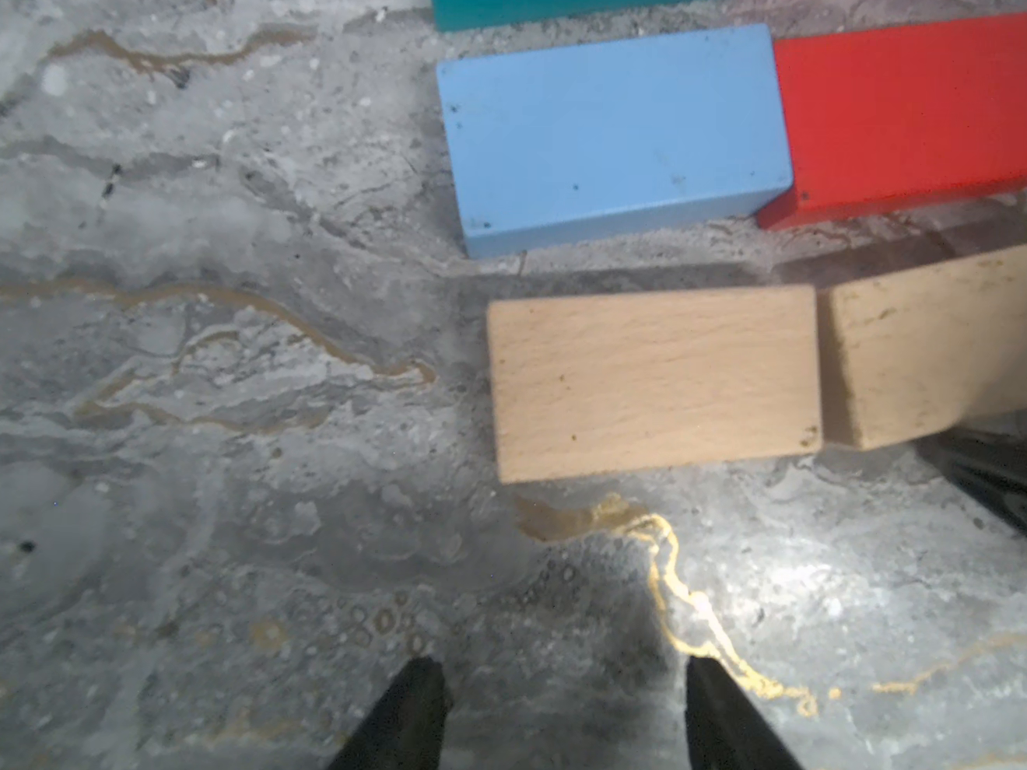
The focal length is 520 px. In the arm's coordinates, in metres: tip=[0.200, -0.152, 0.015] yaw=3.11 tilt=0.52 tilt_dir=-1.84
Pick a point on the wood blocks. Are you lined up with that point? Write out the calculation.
Wood blocks: pixel (657, 382)
Spot straight below the gripper: (561, 667)
Gap right in the image ≈ 0.015 m
Gap up in the image ≈ 0.053 m
Image right, in the arm's axes = (cos(yaw), sin(yaw)) = (cos(3.11), sin(3.11)) = (-1.000, 0.032)
Image up, in the arm's axes = (-sin(yaw), cos(yaw)) = (-0.032, -1.000)
Move = gap right * image right + gap up * image up = 0.015 * (-1.000, 0.032) + 0.053 * (-0.032, -1.000) = (-0.017, -0.053) m
Target = tip + move = (0.200, -0.152) + (-0.017, -0.053) = (0.183, -0.205) m
Length of the move = sqrt((-0.017)^2 + (-0.053)^2) = 0.056 m
Lined up (within 0.02 m)? 0.056 >= 0.02, so no
